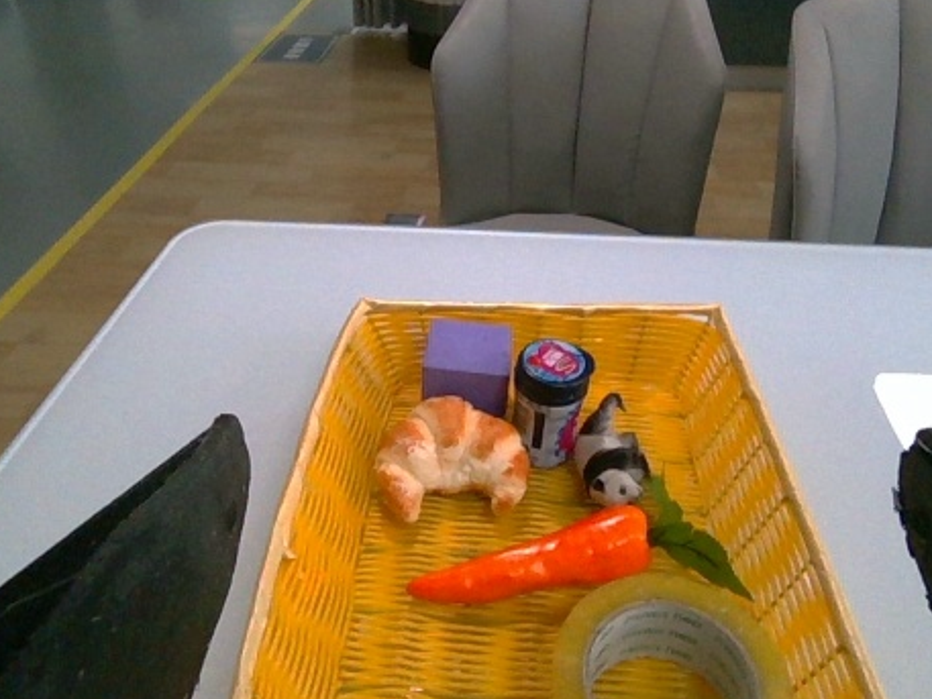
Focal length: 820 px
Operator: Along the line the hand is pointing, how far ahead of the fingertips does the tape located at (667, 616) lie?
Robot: About 19.6 centimetres.
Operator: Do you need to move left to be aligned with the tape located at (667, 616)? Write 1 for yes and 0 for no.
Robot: 0
